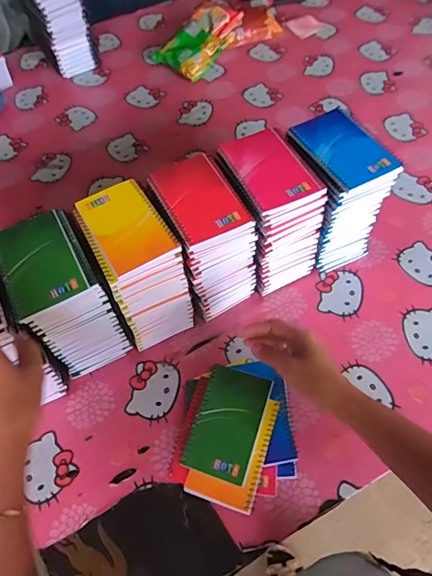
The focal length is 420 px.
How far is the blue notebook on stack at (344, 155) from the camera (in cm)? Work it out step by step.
Opposite edges: (287, 133), (402, 170)
True span ≈ 15.2 cm
Span in the image = √((402 - 287)² + (170 - 133)²) = 121 px
Depth = focal length · true span / span in the image = 420 · 15.2 / 121 = 52.8 cm
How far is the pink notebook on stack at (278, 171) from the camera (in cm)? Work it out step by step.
Opposite edges: (219, 146), (324, 203)
True span ≈ 14.9 cm
Span in the image = √((324 - 219)² + (203 - 146)²) = 119 px
Depth = focal length · true span / span in the image = 420 · 14.9 / 119 = 52.6 cm
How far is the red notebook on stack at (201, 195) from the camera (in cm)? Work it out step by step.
Opposite edges: (177, 161), (222, 234)
True span ≈ 10.4 cm
Span in the image = √((222 - 177)² + (234 - 161)²) = 86 px
Depth = focal length · true span / span in the image = 420 · 10.4 / 86 = 50.8 cm
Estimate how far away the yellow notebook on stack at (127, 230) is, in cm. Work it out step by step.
Opposite edges: (106, 188), (146, 264)
True span ≈ 10.1 cm
Span in the image = √((146 - 106)² + (264 - 188)²) = 86 px
Depth = focal length · true span / span in the image = 420 · 10.1 / 86 = 49.3 cm
